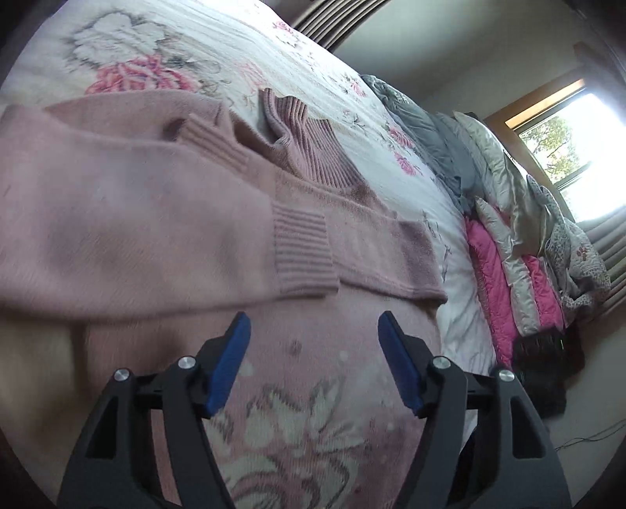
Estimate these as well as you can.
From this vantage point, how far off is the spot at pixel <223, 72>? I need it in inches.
8.5 inches.
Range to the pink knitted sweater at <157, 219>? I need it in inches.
4.5 inches.
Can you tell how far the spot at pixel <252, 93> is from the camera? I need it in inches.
9.9 inches.
